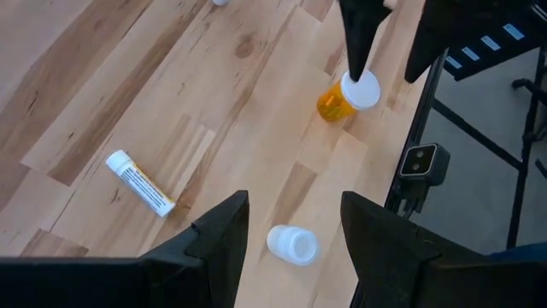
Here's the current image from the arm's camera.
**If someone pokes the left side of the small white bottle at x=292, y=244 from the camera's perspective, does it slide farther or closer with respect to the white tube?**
Farther.

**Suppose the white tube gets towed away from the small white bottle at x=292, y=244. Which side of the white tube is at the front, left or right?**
Left.

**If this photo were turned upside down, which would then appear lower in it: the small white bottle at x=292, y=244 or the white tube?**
The white tube.

